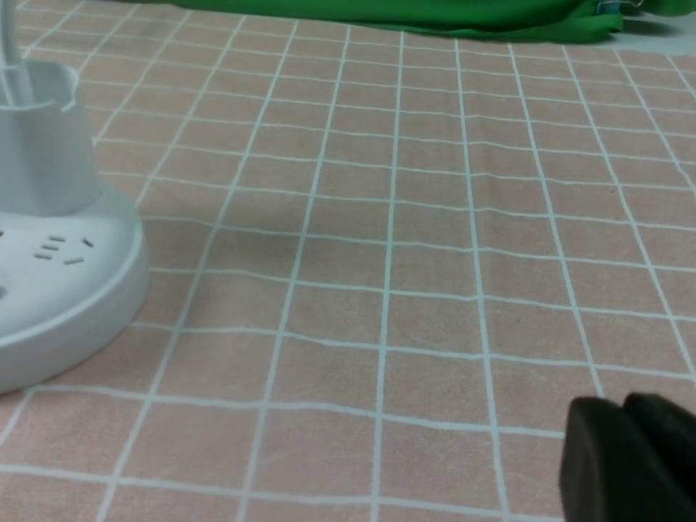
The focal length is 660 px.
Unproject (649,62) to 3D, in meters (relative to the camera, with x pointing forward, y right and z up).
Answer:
(0.581, 0.268, 0.177)

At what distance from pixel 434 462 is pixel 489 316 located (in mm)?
90

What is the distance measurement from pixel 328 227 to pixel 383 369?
4.17 inches

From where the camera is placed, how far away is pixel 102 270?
0.956 feet

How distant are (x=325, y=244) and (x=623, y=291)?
16.0 centimetres

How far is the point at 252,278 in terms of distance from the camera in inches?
13.17

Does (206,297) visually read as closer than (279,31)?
Yes

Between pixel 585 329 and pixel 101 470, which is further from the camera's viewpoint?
pixel 585 329

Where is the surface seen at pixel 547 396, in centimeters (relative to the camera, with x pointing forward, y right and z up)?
(28.5, 8.8, -6.0)

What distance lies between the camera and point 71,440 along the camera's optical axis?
258mm

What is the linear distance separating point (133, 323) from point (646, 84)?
456 mm

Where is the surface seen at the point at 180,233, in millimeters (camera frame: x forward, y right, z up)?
(359, -90, 15)

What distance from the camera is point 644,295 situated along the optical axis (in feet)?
1.111

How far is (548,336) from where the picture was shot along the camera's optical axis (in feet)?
1.029

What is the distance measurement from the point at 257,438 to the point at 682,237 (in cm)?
27.4

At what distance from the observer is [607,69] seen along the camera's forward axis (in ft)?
1.836

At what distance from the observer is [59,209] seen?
31.4 centimetres

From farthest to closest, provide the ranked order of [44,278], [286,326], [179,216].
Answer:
[179,216], [286,326], [44,278]

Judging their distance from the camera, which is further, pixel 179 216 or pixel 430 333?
pixel 179 216

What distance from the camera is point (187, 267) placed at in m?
0.338

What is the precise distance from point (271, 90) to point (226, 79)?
0.123 feet

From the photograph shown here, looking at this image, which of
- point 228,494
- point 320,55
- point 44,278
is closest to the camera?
point 228,494

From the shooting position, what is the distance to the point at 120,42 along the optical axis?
0.539 m
